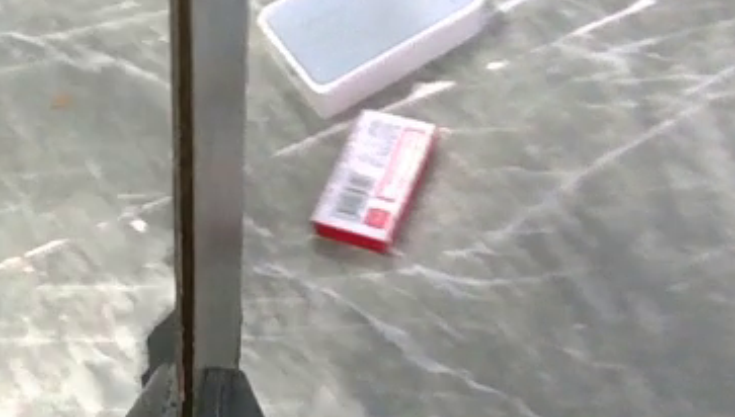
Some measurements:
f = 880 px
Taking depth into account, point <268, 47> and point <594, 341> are 22.9 centimetres apart.
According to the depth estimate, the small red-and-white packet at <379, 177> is 42.4 centimetres from the camera.
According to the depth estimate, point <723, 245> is 40.9 centimetres from the camera.
